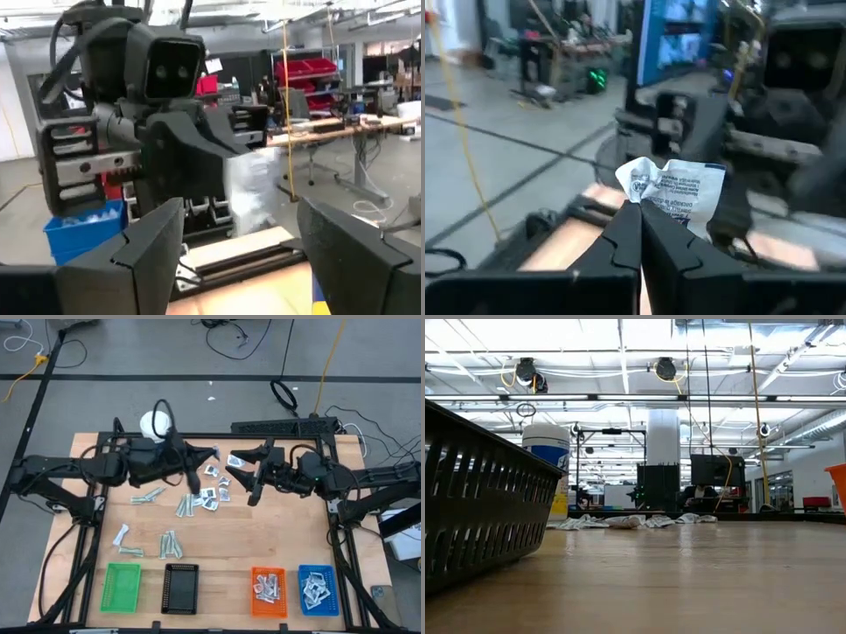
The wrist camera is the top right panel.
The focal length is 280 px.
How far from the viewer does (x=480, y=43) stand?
5.40 metres

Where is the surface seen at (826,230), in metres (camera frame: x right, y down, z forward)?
(1.481, 0.571, 2.324)

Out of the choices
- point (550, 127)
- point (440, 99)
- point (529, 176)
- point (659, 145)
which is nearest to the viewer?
point (659, 145)

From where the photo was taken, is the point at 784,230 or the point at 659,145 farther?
the point at 784,230

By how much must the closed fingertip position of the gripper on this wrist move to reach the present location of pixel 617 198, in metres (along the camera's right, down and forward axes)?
(-0.054, 0.099, 0.699)

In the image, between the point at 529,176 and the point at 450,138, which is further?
the point at 450,138

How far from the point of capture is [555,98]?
181.52 inches

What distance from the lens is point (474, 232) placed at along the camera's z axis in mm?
1734

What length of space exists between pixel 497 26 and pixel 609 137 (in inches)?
133.60

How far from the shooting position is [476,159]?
2.61 meters

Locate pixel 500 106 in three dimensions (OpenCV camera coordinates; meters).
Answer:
(-2.055, -0.777, 4.132)

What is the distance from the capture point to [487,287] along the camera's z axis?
34 millimetres

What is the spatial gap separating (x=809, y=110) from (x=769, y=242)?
2.059 feet

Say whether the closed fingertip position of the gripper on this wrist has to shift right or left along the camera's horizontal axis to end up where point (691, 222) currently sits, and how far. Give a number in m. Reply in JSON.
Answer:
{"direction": "right", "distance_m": 0.022}

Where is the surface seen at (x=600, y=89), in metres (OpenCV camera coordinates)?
(-0.656, -1.277, 5.259)

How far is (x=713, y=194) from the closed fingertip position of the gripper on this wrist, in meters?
0.03

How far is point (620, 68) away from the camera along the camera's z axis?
594.6cm

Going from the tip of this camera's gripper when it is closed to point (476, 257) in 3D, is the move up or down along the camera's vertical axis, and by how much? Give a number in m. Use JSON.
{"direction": "down", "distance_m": 0.563}

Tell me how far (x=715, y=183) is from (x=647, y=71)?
944 millimetres

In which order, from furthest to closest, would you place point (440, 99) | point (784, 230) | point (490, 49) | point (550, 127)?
point (490, 49)
point (440, 99)
point (550, 127)
point (784, 230)

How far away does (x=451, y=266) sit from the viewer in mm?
1445

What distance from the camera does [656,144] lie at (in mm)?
246

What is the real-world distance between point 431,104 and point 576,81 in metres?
2.29

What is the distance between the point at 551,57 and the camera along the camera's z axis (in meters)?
4.56

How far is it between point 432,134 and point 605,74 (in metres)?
3.16

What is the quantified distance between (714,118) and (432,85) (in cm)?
558.3

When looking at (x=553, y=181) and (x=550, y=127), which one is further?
(x=550, y=127)
